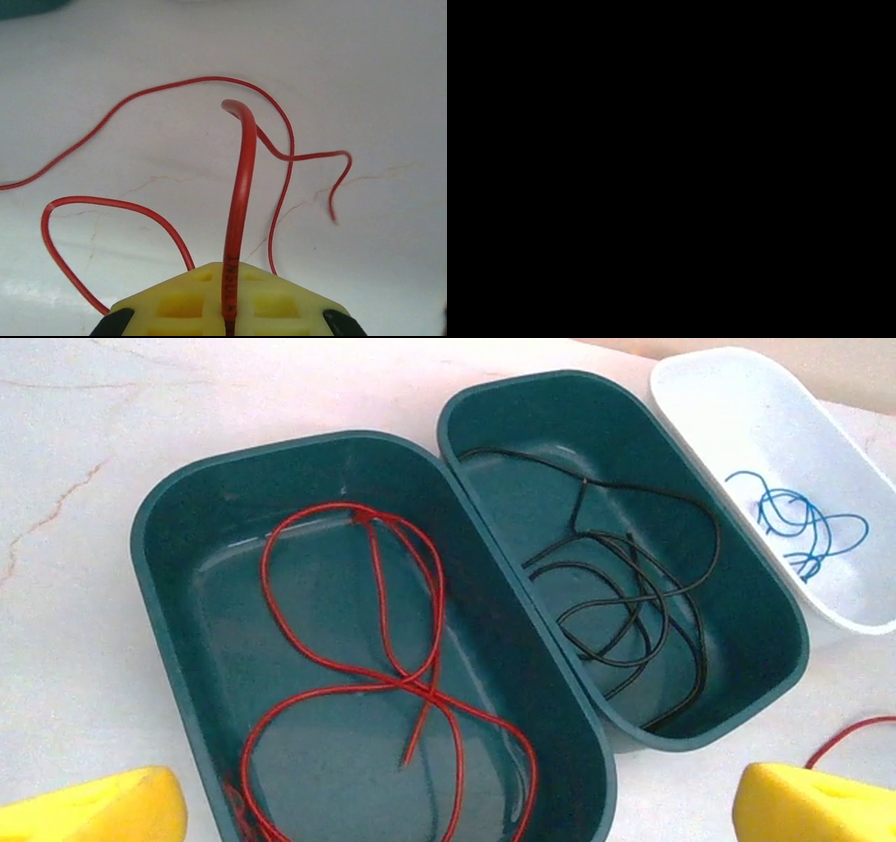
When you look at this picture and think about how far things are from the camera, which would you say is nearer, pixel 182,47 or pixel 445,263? pixel 182,47
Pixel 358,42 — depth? 26 cm
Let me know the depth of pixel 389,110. 27 cm
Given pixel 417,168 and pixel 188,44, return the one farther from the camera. pixel 417,168
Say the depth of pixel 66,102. 22 cm
